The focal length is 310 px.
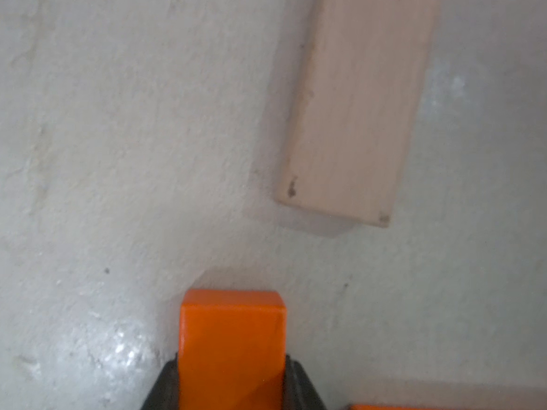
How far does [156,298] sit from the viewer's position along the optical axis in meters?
0.095

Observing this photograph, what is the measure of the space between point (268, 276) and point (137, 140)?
56 millimetres

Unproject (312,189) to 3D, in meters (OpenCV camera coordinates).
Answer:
(0.010, -0.004, 0.084)

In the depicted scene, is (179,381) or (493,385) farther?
(493,385)

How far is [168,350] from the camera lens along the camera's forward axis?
9.6 centimetres

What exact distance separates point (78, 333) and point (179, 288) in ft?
0.116

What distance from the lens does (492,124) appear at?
103 mm

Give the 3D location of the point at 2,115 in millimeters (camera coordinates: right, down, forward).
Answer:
(-82, -25, 85)

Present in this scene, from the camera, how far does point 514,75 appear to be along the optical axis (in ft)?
0.340

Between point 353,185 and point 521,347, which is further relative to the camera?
point 521,347

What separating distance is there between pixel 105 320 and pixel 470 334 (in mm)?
114

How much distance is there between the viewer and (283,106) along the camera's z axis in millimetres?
95

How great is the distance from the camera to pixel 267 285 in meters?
0.098

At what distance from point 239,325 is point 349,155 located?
50 mm

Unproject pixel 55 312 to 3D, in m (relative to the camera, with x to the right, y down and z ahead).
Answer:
(-0.069, 0.032, 0.091)

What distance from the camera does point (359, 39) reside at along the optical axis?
0.279 ft

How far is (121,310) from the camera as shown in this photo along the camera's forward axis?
0.094m

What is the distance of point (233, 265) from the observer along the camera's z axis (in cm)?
9.6

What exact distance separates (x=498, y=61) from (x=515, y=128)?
0.75 inches

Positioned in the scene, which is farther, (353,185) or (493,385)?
(493,385)
